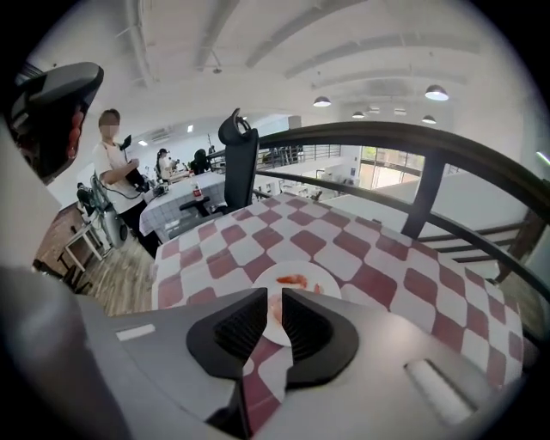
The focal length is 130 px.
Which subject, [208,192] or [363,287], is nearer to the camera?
[363,287]

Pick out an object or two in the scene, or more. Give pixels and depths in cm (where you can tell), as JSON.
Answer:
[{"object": "person", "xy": [113, 176]}, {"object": "plate", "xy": [324, 281], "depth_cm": 20.8}, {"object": "orange shrimp", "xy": [292, 279], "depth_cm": 22.4}]

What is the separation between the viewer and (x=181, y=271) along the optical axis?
270mm

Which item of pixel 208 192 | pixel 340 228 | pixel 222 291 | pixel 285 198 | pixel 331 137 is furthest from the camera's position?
pixel 208 192

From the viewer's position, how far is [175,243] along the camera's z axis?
1.215 ft

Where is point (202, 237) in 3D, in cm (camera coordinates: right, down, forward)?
(-23.3, 4.7, 38.3)

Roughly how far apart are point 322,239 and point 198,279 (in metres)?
0.306

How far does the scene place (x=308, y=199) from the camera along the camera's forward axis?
0.518 m

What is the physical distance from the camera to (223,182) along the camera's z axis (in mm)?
1030

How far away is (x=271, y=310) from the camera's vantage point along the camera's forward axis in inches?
7.37

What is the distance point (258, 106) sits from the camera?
3329 millimetres

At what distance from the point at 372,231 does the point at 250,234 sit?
34.2cm

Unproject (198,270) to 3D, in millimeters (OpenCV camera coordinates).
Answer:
(-184, 113, 274)

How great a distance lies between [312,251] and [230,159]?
780 mm

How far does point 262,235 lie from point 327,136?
41.1 cm

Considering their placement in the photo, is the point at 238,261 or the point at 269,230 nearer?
the point at 238,261

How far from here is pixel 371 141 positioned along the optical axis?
0.295 m

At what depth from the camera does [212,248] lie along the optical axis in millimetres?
334
